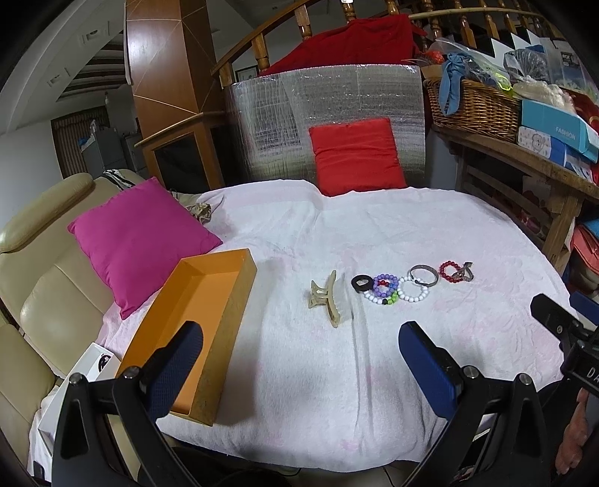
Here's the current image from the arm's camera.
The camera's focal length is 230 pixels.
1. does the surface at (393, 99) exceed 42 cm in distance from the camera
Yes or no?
Yes
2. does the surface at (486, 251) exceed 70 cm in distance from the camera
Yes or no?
No
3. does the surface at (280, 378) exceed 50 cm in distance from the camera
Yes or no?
No
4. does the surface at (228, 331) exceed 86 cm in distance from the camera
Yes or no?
No
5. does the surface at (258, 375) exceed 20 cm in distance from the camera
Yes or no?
Yes
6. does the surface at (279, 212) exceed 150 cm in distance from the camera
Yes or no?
No
